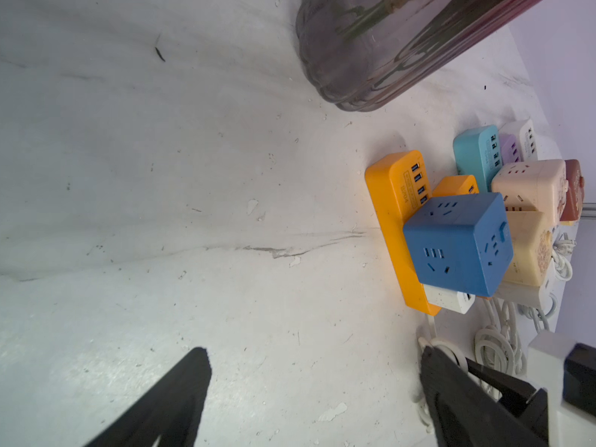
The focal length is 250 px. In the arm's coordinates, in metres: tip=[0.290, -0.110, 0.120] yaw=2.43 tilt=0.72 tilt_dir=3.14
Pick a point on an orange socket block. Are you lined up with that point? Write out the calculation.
Orange socket block: pixel (398, 182)
Spot straight below the gripper: (241, 291)
Error right in the picture: about 0.131 m
Error up in the picture: about 0.078 m
Picture right, in the arm's axes = (cos(yaw), sin(yaw)) = (cos(2.43), sin(2.43)) = (-0.757, 0.653)
Picture up, in the arm's axes = (-sin(yaw), cos(yaw)) = (-0.653, -0.757)
Move = error right * picture right + error up * picture up = 0.131 * (-0.757, 0.653) + 0.078 * (-0.653, -0.757) = (-0.150, 0.026) m
Target = tip + move = (0.290, -0.110) + (-0.150, 0.026) = (0.140, -0.084) m
Distance to move = sqrt((-0.150)^2 + 0.026^2) = 0.152 m
Lined up (within 0.02 m)? 0.152 >= 0.02, so no
